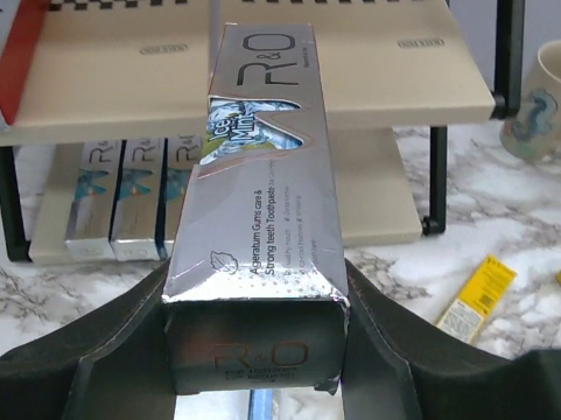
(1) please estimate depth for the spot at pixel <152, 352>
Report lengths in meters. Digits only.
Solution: 0.094
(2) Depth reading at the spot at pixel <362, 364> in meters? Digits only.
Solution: 0.089
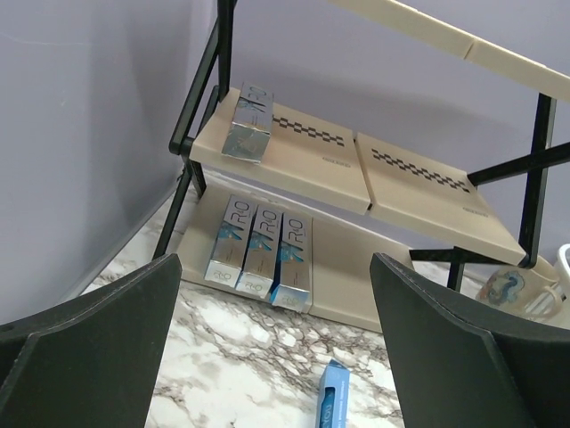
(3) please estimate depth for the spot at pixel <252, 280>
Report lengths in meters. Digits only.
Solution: 0.509
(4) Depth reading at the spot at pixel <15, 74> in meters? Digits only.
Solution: 0.284
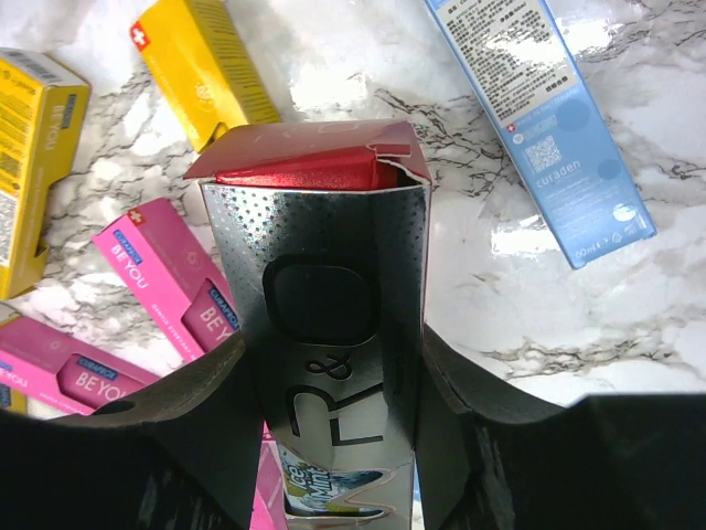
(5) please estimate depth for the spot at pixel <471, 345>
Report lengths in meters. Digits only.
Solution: 0.261
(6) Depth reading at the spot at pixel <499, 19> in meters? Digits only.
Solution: 0.168
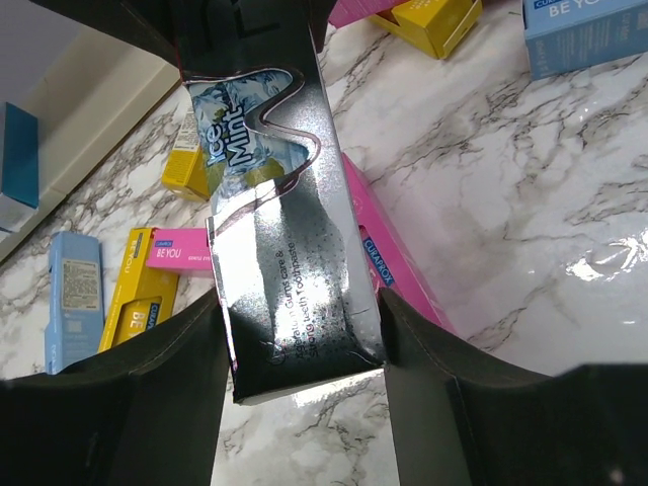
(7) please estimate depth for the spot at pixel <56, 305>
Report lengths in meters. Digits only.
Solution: 0.370
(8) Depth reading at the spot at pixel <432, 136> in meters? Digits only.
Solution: 0.264
